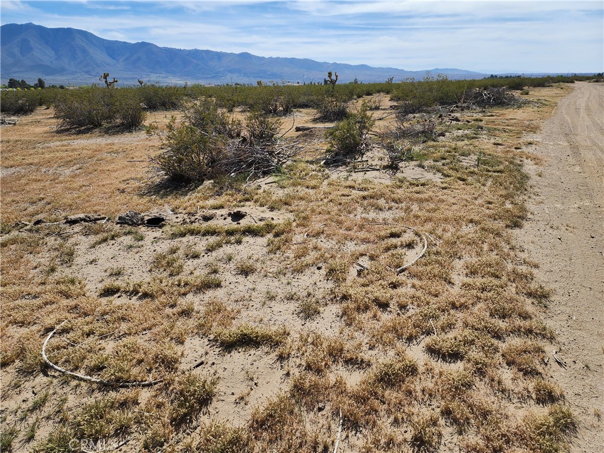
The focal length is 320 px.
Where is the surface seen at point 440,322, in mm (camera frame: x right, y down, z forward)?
(1569, 1094, 3617)

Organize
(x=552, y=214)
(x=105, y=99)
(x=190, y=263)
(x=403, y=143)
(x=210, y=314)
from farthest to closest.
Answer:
(x=105, y=99) > (x=403, y=143) > (x=552, y=214) > (x=190, y=263) > (x=210, y=314)

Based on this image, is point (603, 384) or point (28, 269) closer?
point (603, 384)

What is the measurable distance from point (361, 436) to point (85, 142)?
17.5 m

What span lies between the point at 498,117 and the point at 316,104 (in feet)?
37.2

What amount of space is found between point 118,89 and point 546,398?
28.7m

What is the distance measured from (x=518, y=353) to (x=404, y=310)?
1.17 m

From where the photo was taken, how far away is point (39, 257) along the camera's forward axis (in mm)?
5332

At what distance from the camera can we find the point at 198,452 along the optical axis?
244cm

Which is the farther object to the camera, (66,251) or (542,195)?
(542,195)

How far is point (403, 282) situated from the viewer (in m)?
4.29

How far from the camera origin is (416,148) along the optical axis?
1090 centimetres

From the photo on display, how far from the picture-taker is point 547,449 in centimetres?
237

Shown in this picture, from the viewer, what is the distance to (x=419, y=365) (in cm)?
311

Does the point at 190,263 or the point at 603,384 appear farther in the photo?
the point at 190,263

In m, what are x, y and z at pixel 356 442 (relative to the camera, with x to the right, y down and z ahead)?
(0.43, 1.68, 2.48)

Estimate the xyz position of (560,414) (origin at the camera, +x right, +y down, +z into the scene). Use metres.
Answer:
(2.10, 1.53, 2.59)

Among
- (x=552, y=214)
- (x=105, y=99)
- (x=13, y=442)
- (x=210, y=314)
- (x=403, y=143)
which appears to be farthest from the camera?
(x=105, y=99)

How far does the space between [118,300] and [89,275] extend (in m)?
0.98

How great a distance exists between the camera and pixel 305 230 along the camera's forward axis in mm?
5797

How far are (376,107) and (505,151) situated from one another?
1332cm

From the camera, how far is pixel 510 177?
7895 mm

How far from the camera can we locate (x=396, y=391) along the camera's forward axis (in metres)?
2.85
